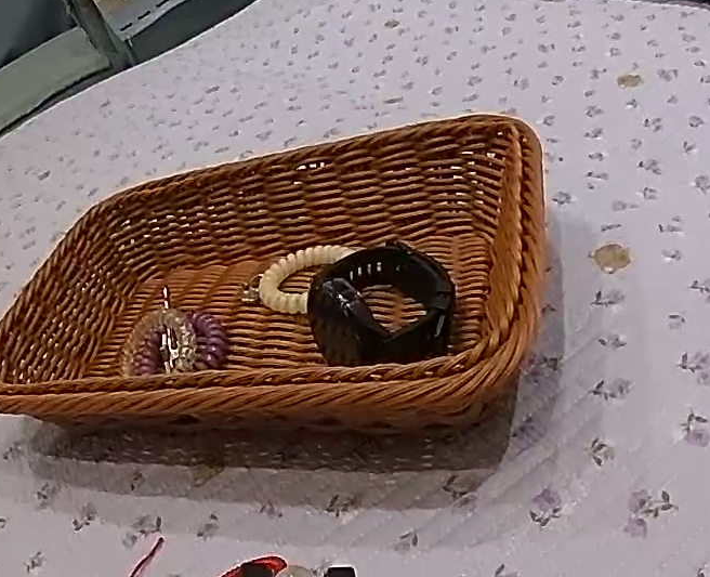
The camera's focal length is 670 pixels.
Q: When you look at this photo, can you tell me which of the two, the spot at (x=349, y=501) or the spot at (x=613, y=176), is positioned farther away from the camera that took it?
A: spot at (x=613, y=176)
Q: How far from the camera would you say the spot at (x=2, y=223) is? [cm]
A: 64
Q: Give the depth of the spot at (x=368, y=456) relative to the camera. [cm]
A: 27
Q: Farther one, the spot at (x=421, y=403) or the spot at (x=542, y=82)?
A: spot at (x=542, y=82)
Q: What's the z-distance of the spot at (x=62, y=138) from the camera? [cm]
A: 84
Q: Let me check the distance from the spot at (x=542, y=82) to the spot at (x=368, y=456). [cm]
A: 40
